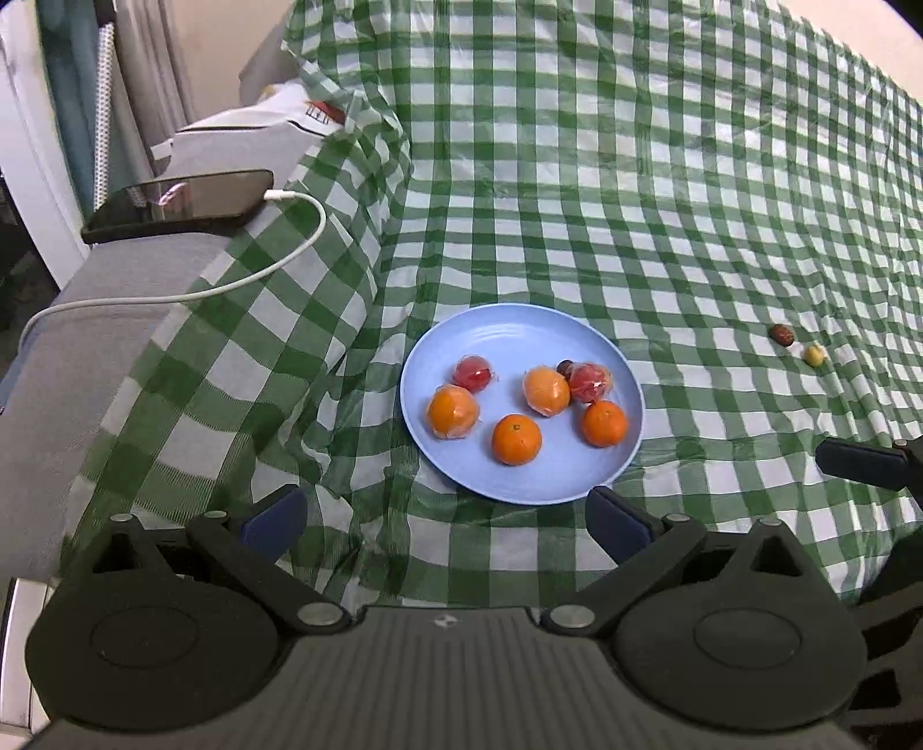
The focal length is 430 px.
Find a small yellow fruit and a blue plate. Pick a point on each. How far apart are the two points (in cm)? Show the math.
Small yellow fruit: at (815, 355), depth ~ 37.7 cm
Blue plate: at (517, 337), depth ~ 39.2 cm
Gap across the image ~ 38.1 cm
Depth gap = 39.2 - 37.7 = 1.5 cm
Distance = sqrt(gap across the image**2 + depth gap**2) = sqrt(38.1**2 + 1.5**2) = 38.1 cm
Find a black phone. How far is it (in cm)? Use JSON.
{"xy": [216, 204], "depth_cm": 25.9}
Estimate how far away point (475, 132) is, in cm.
53.7
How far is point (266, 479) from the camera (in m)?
0.215
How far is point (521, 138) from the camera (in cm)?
53.8
